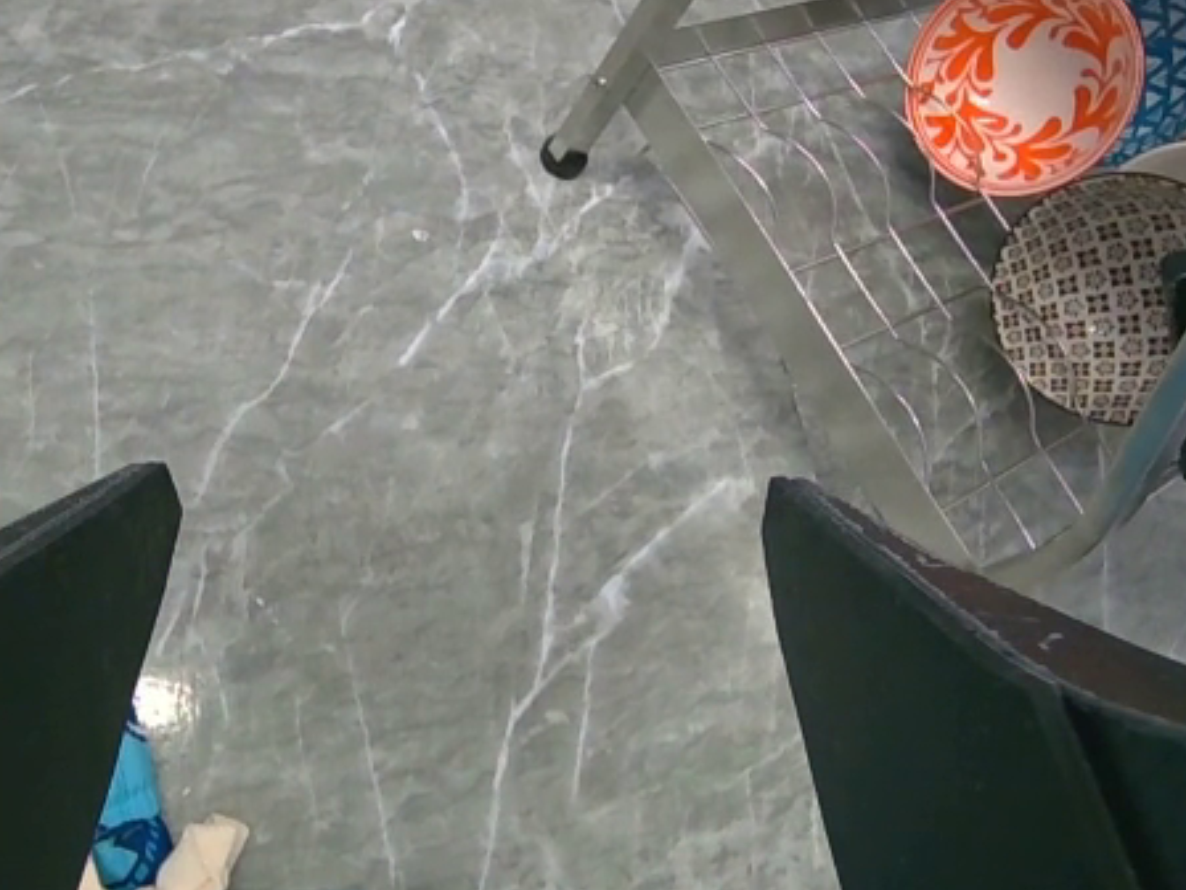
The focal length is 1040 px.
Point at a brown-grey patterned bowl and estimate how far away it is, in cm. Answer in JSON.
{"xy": [1078, 271], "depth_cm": 50.8}
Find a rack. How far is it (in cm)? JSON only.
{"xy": [766, 112], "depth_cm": 58.0}
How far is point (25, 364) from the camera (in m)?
0.390
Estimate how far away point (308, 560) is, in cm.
39.3
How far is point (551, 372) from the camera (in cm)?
46.4
